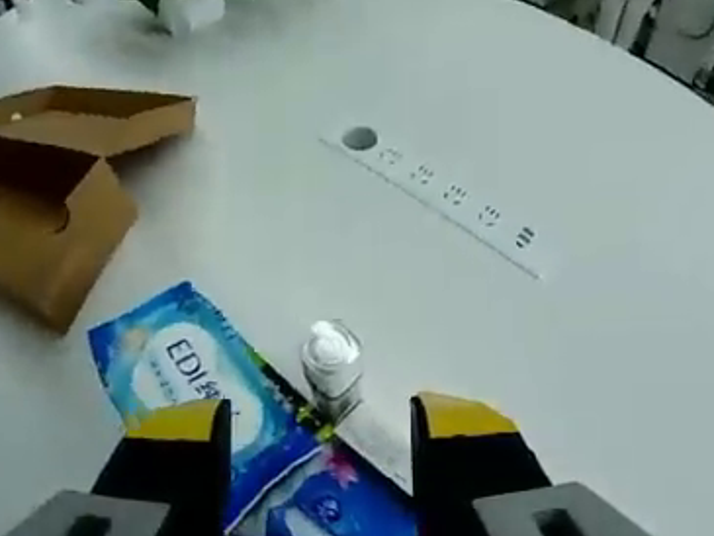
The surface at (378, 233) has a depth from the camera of 38.7 centimeters.
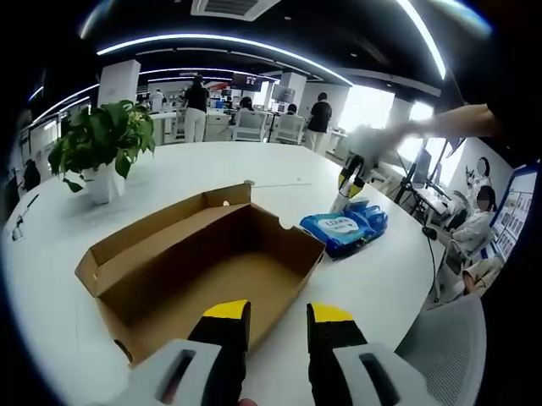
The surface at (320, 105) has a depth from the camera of 285.5 centimeters.
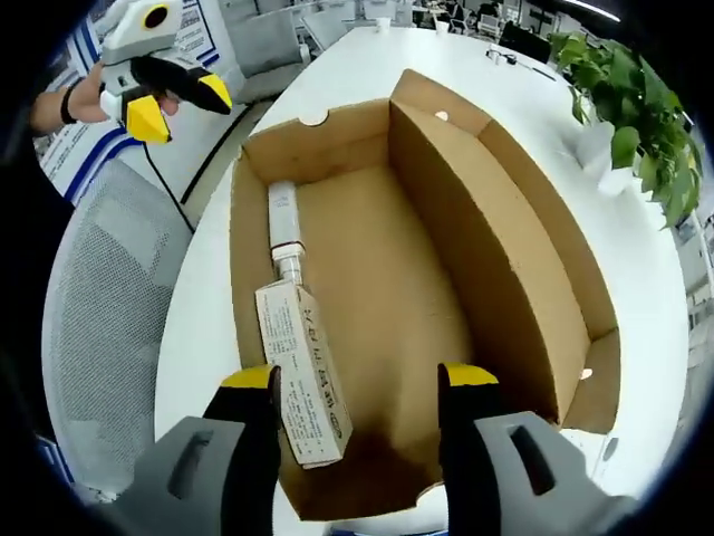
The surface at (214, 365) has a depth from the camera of 18.3 centimeters.
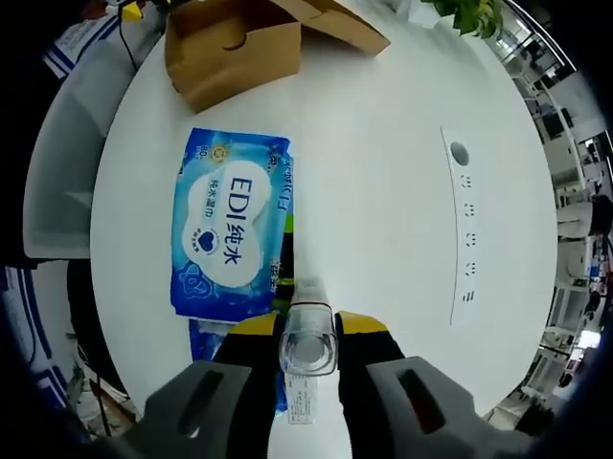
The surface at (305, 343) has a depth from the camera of 8.3 centimeters.
